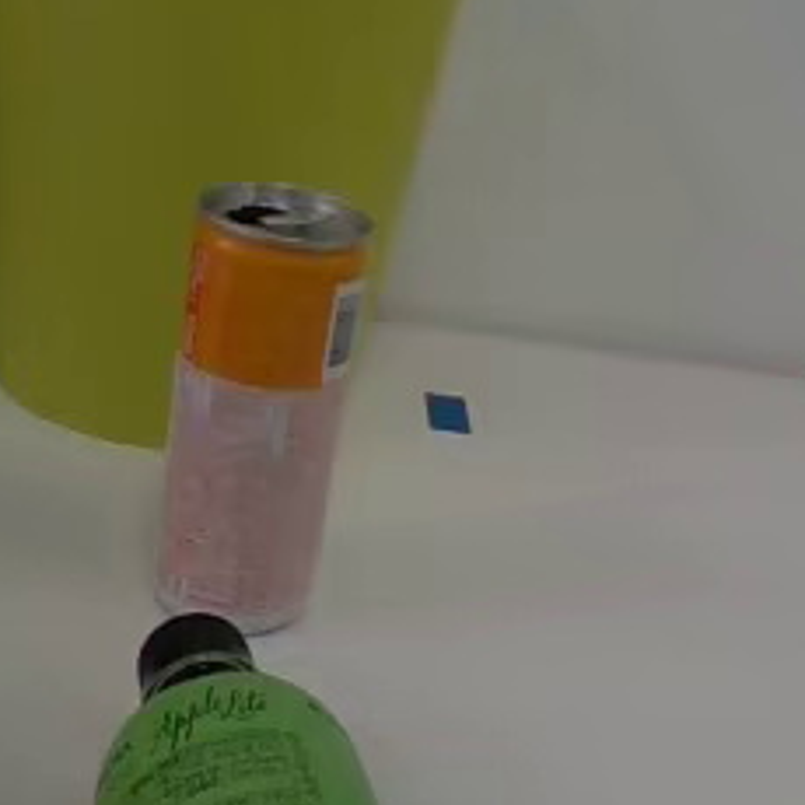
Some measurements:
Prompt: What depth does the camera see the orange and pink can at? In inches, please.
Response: about 15.0 inches

